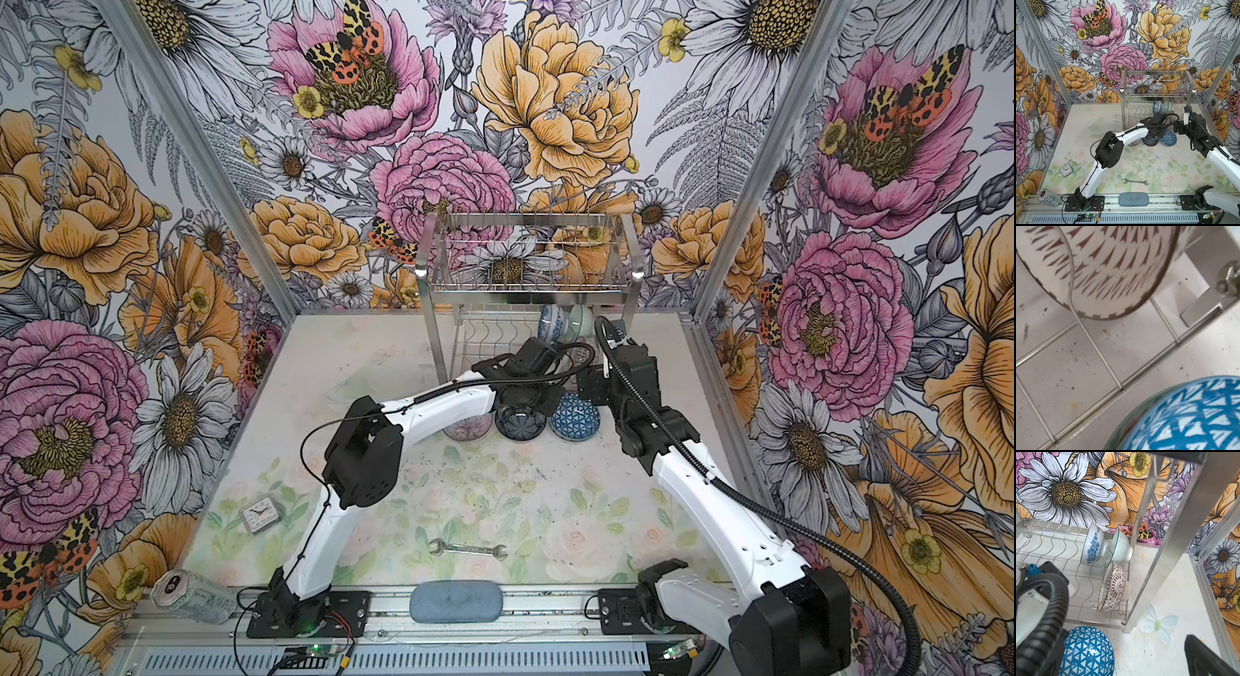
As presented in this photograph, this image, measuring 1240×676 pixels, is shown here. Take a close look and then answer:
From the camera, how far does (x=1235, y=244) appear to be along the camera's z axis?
5.65 inches

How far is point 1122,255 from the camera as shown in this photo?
6.00 inches

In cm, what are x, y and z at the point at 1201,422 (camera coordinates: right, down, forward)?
(3.5, 3.8, 14.5)

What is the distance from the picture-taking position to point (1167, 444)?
0.142 meters

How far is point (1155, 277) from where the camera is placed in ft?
0.342

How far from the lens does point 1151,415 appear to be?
0.116 metres

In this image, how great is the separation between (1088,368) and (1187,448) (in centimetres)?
7.2

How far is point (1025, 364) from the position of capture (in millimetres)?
172

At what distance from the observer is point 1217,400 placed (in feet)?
0.442

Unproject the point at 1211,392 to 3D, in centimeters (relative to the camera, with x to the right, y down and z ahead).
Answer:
(3.4, 2.2, 12.8)

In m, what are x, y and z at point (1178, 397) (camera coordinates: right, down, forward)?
(0.020, 0.023, 0.123)

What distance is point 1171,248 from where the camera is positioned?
0.094 metres

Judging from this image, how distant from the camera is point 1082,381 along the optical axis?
178mm
